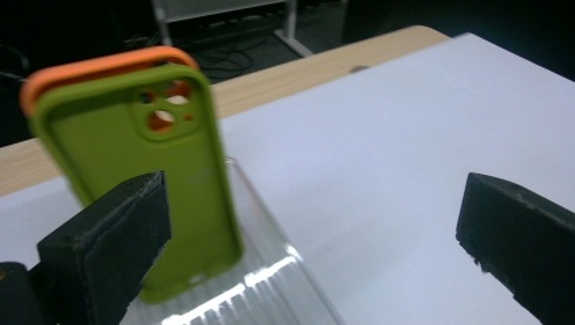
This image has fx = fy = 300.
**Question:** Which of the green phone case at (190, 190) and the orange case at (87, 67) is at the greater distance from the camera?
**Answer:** The more distant is the green phone case.

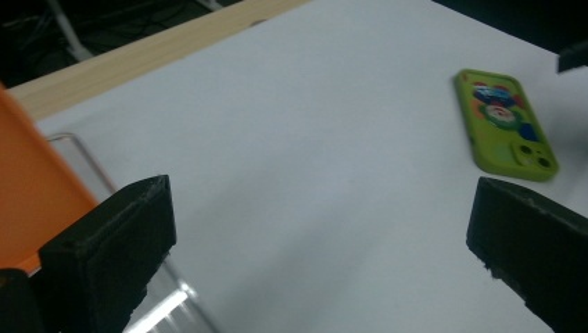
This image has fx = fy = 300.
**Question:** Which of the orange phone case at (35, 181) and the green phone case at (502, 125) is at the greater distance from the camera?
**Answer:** The more distant is the green phone case.

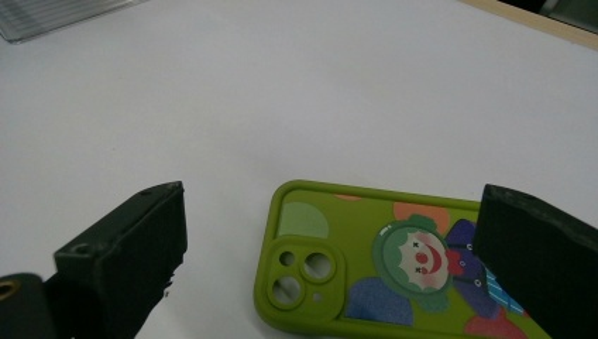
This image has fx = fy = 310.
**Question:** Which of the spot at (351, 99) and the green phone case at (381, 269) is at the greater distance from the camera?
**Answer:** The more distant is the spot at (351, 99).

